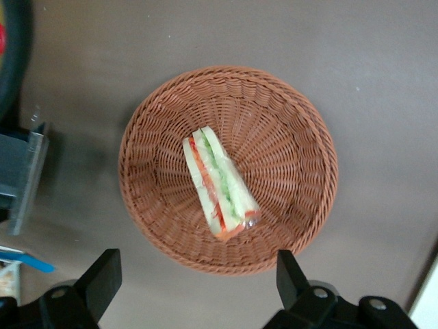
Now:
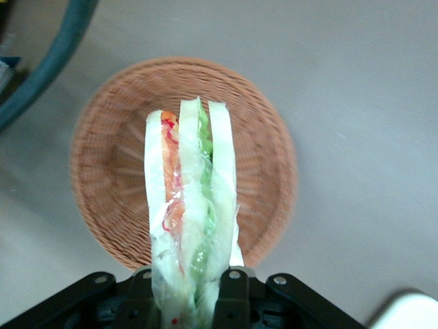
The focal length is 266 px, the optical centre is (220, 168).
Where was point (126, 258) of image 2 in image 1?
[202, 264]
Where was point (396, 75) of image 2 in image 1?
[393, 13]
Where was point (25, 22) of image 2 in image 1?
[36, 89]
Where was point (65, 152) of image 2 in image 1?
[111, 191]
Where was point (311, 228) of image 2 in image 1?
[356, 181]
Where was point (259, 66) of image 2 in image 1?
[261, 52]
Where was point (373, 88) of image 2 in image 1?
[374, 34]
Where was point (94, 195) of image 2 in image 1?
[153, 219]
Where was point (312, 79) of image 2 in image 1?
[314, 46]
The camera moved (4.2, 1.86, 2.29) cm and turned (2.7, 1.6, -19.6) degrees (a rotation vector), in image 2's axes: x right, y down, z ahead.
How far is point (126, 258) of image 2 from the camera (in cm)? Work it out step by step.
Same point in image 1: (202, 264)
Lens distortion: small
Without the rotation = (202, 264) rotated by (-2.7, -1.6, 19.6) degrees = (160, 265)
Shift in x = 160 - 126 = 34 px
Pixels from centre = 160 - 220 = -60 px
Depth = (focal length * move right - pixels from centre * move ahead) / shift = (266 * 4.2 - (-60) * 2.29) / 34 = (1117.2 - (-137.4)) / 34 = 1254.6 / 34 = 36.9 cm
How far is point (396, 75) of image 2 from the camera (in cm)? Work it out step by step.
Same point in image 1: (393, 13)
Lens distortion: small
Without the rotation = (393, 13) rotated by (-2.7, -1.6, 19.6) degrees = (417, 94)
Shift in x = 417 - 396 = 21 px
Pixels from centre = 417 - 220 = 197 px
Depth = (focal length * move right - pixels from centre * move ahead) / shift = (266 * 4.2 - 197 * 2.29) / 21 = (1117.2 - 451.13) / 21 = 666.07 / 21 = 31.7 cm
